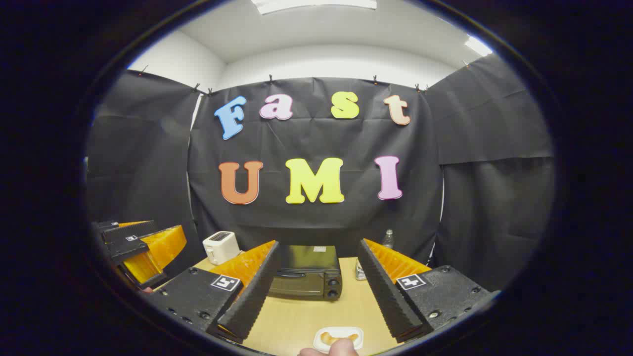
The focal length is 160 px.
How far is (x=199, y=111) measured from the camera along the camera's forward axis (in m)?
0.77

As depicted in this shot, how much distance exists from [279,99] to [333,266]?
1.21 m

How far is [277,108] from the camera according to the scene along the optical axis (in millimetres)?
1007

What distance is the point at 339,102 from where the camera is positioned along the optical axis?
3.455ft

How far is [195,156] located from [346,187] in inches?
39.26

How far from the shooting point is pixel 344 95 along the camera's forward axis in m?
1.06

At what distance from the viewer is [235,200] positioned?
35.17 inches

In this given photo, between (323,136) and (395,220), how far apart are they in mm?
809

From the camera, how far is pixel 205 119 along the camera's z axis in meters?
0.80

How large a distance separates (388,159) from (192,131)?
1.35m

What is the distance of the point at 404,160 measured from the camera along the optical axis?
0.98 meters

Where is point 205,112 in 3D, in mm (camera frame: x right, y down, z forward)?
(-774, -537, 796)

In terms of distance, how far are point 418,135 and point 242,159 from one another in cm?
128.5

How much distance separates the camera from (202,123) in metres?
0.79

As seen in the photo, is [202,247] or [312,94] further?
[312,94]

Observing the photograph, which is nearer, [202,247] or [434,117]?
[202,247]

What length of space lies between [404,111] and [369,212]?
3.198 feet

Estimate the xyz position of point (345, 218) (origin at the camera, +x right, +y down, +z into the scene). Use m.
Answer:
(0.181, 0.265, 0.969)

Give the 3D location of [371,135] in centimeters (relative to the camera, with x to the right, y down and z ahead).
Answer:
(38.0, -36.0, 102.6)

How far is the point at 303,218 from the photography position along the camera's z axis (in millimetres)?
967
